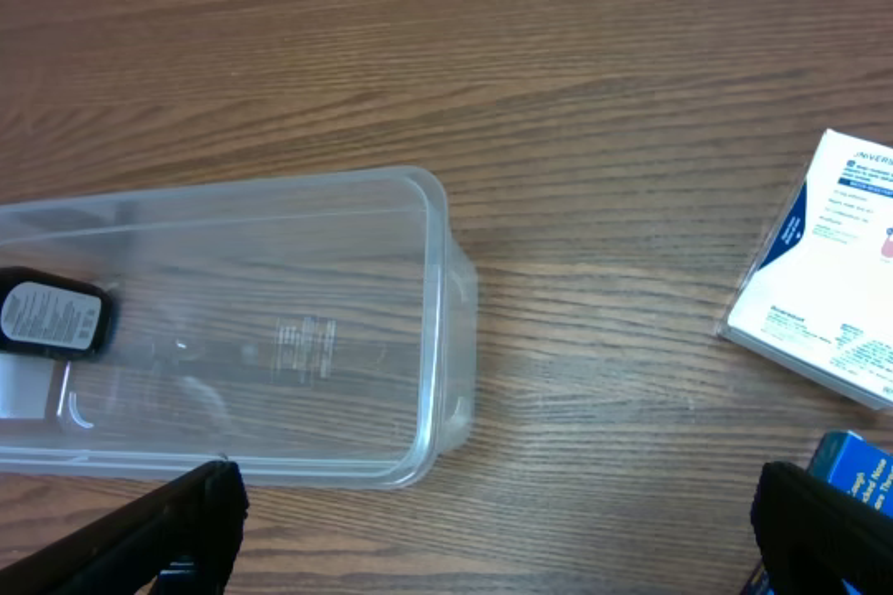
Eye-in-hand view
What distance is the container at x=285, y=364 from the robot's fingertips?
The straight-line distance between the gripper tips and the container at x=285, y=364 is 273mm.
Robot self-check: advance 140mm in gripper direction; still short of the blue box at x=869, y=473? Reply YES or NO.
NO.
To get my fingers lined up with the blue box at x=869, y=473, which way and how far do I move sideways?
In the left-right direction, the blue box at x=869, y=473 is displaced from the claw by 160mm right.
